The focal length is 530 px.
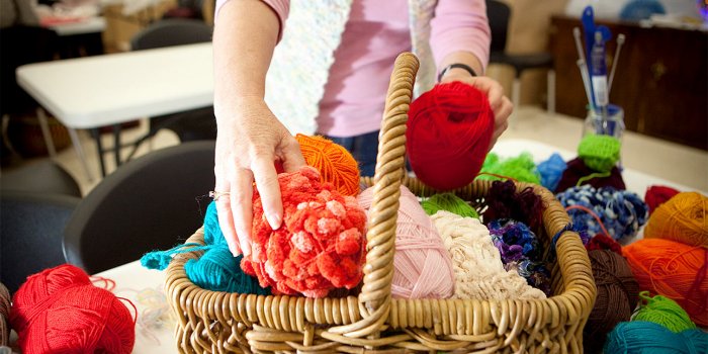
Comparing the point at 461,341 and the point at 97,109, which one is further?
the point at 97,109

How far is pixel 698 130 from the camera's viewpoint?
9.89ft

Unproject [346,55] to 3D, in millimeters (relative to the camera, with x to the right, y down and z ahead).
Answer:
(-14, -220, 957)

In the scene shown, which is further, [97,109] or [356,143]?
[97,109]

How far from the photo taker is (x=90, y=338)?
568 millimetres

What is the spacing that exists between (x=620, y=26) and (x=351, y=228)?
330cm

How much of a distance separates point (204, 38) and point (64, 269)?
189 centimetres

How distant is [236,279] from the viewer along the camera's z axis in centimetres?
53

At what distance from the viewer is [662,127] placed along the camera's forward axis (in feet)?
10.4

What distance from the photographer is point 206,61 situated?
1976 millimetres

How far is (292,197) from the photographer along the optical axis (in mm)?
496

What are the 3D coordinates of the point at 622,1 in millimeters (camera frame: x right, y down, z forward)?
(1649, -1077, 3248)

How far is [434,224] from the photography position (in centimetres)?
59

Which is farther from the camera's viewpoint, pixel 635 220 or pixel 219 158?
pixel 635 220

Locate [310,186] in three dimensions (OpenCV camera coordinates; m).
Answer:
(-0.04, 0.01, 0.52)

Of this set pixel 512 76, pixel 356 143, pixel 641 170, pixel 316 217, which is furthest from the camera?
pixel 512 76

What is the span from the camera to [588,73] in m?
1.02

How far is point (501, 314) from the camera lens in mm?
461

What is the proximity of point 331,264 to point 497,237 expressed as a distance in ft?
0.83

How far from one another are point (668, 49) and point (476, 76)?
279cm

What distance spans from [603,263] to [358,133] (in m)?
0.50

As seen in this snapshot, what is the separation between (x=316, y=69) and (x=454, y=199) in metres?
0.36

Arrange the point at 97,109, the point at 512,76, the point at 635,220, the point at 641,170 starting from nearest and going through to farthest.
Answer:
the point at 635,220 < the point at 97,109 < the point at 641,170 < the point at 512,76
